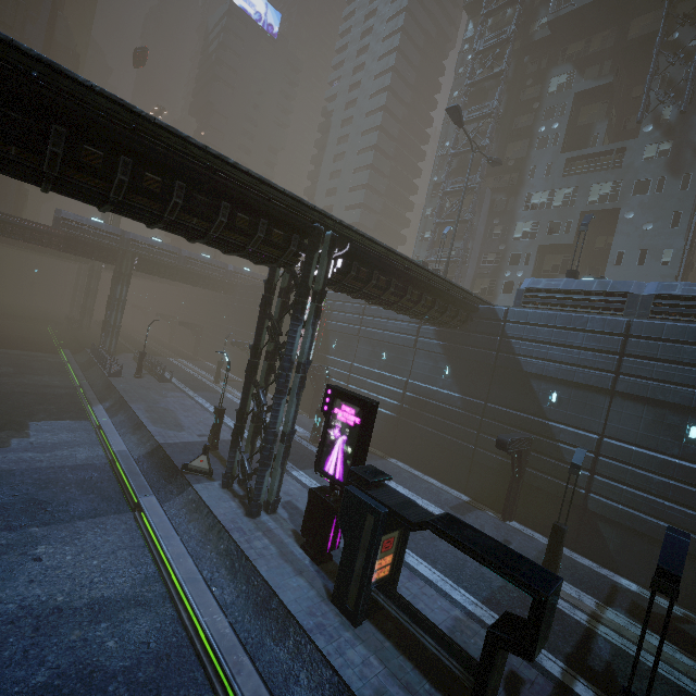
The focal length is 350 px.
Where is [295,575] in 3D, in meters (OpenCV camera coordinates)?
(-1.73, 7.45, 11.38)

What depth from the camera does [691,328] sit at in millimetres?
15484

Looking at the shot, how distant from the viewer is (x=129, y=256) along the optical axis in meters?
41.4

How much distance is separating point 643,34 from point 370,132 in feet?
111

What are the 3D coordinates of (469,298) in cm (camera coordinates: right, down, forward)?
(773, -315, 2217)

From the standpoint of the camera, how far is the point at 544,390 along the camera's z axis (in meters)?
19.5

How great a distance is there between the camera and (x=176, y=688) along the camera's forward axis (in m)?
8.30

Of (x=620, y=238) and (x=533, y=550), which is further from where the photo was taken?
(x=620, y=238)

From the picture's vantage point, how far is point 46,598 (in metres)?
9.83

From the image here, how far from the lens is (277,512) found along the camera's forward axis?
14.9 meters

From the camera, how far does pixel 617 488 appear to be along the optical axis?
54.1 ft

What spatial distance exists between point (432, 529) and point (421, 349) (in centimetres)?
1726

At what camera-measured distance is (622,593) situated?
48.3 feet

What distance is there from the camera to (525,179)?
118 feet

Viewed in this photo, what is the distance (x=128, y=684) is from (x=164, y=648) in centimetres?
106

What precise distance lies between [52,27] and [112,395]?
60.9 metres

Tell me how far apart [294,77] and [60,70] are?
8569 cm

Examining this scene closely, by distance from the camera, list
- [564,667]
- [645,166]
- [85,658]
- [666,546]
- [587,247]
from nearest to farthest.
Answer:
[666,546], [85,658], [564,667], [645,166], [587,247]

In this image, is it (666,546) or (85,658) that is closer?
(666,546)

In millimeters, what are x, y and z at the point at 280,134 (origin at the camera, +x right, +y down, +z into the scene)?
(-14612, -45940, 74812)

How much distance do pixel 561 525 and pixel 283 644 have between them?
11.3 m

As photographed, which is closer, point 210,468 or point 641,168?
point 210,468

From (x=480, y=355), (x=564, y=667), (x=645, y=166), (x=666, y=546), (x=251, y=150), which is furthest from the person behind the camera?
(x=251, y=150)
